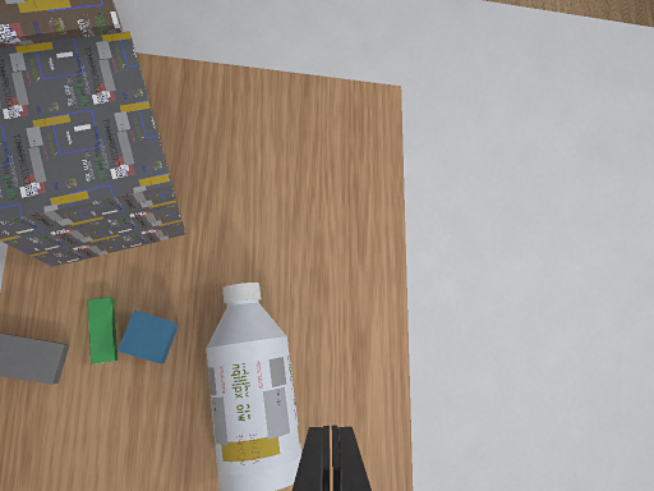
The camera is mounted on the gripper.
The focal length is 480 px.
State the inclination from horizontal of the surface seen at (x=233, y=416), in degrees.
33°
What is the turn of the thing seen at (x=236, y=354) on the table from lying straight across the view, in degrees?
82°
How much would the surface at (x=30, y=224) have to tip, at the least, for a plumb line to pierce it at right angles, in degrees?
90°
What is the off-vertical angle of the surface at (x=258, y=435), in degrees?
88°
